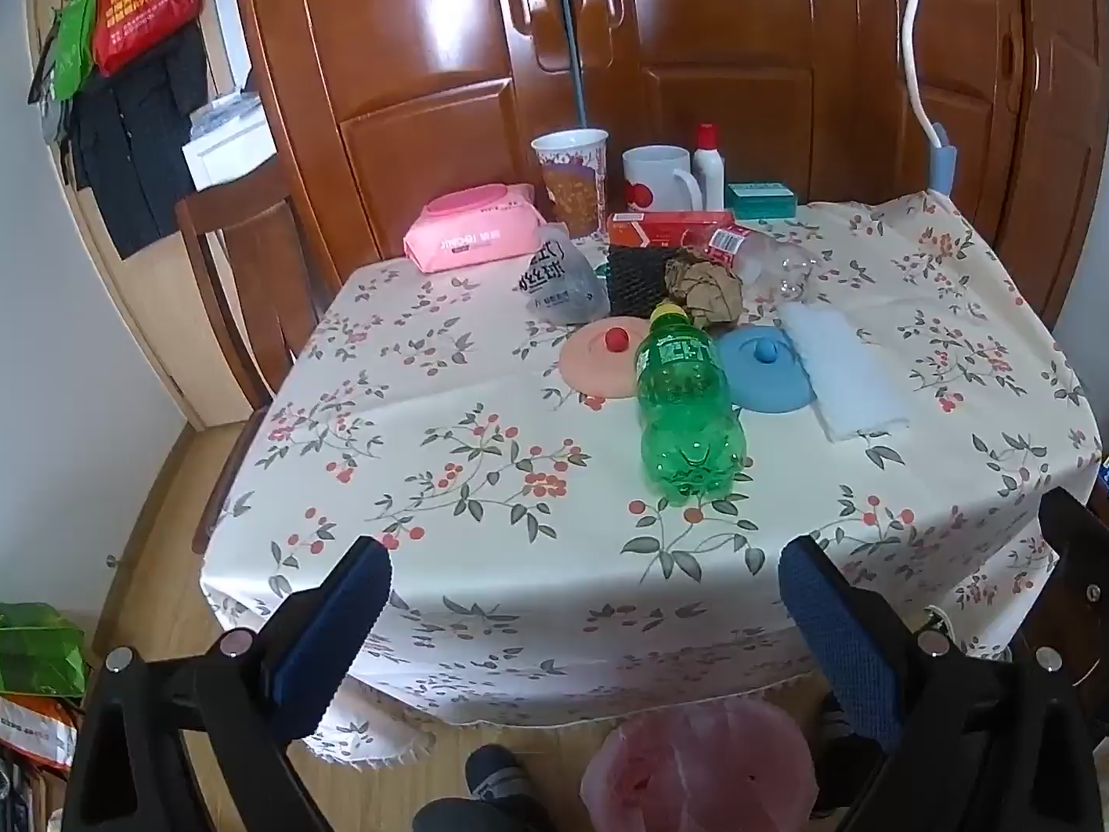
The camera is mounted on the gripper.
Were the blue lid at (763,366) exchanged with an item placed at the very middle of the picture, in which direction, left or right, would the blue lid at (763,366) be carried?
1: left
2: right
1
If the blue lid at (763,366) were nudged toward the picture's centre line, which way would it travel, right or left?
1: left
2: right
1
If the camera fired its flash, would the pink lid at (479,196) catch less of that light than the blue lid at (763,366)?
1: no
2: yes
2
To focus on the green bottle at (693,433) instead of the pink lid at (479,196), should a photographer set the lens farther or nearer?
1: nearer
2: farther
1
In image pixel coordinates, with x growing rightward, does the green bottle at (693,433) have a larger x value than the pink lid at (479,196)?
1: yes
2: no
1
